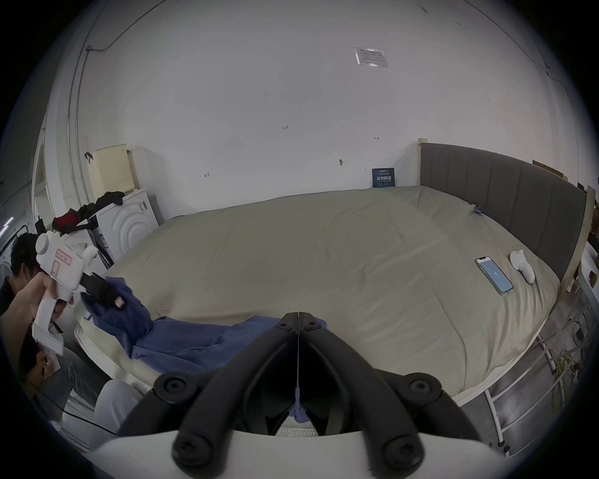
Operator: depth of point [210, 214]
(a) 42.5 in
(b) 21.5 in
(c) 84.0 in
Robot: (a) 42.5 in
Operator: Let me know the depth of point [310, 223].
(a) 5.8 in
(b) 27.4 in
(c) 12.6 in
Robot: (b) 27.4 in
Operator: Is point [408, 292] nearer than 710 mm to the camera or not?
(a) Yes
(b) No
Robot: (a) Yes
